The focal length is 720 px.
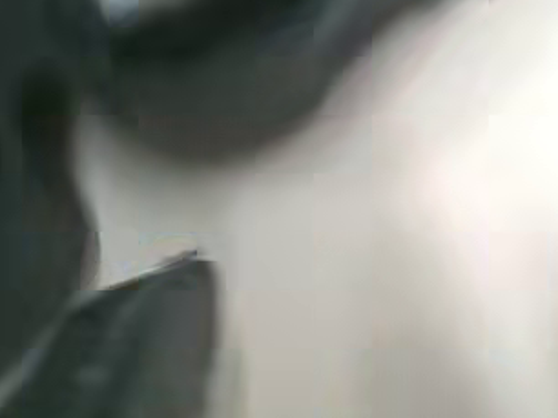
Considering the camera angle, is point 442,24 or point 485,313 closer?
point 485,313

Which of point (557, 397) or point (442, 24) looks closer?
point (557, 397)

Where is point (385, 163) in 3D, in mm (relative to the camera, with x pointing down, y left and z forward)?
(-9, -21, 142)

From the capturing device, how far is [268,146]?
149 millimetres

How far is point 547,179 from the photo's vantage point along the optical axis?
13.1 centimetres

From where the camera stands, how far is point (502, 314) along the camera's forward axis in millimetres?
120

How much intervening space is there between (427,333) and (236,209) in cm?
4.6

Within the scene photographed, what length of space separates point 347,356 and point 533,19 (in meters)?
0.08

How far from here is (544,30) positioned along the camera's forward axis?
0.15 m

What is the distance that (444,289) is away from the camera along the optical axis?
0.415 feet

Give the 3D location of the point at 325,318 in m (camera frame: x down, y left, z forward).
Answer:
(0.020, -0.008, 0.131)

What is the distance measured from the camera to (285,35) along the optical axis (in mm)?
137

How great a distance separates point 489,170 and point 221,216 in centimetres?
5.4

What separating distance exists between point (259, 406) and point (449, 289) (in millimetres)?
39

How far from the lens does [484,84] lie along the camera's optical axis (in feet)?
0.47

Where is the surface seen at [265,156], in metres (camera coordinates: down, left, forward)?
(-0.011, 0.003, 0.149)

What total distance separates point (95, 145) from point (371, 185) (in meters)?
0.06

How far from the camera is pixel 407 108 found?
14.6 centimetres

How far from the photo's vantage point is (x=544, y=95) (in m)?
0.14
